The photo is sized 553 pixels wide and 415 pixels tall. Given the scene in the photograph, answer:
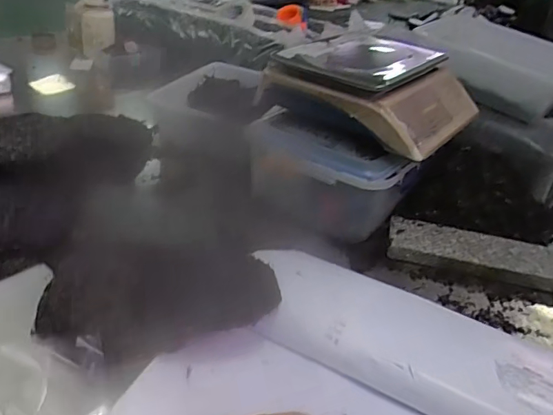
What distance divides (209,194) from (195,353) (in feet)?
1.46

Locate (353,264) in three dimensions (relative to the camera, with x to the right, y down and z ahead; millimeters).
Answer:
(134, 99, 847)

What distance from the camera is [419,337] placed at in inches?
23.95

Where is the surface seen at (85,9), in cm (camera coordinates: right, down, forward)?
(-58.6, -60.9, 149.0)

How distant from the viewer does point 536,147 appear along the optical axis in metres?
1.07

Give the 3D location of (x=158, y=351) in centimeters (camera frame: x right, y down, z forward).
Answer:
(-14.4, 17.6, 59.5)

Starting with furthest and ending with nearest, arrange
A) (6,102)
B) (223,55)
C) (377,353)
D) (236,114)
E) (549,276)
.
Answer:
(223,55)
(6,102)
(236,114)
(549,276)
(377,353)

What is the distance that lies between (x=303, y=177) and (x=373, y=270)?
20.0cm

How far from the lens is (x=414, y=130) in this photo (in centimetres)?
81.3

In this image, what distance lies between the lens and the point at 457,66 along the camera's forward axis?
4.126ft

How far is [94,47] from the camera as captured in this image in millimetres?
1532

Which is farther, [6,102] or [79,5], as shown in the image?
[79,5]

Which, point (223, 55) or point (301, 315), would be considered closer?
point (301, 315)

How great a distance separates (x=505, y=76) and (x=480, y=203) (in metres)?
0.41

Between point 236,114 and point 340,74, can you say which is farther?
point 236,114

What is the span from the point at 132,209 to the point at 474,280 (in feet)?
2.01

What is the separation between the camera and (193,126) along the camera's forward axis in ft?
3.79

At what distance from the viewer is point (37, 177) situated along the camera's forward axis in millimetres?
861

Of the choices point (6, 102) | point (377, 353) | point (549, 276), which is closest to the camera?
point (377, 353)

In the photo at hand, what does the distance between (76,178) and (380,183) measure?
549 mm

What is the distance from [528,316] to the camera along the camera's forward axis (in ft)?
2.52

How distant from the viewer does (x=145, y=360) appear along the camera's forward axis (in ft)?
1.92

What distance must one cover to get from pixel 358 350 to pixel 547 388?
22.4 centimetres
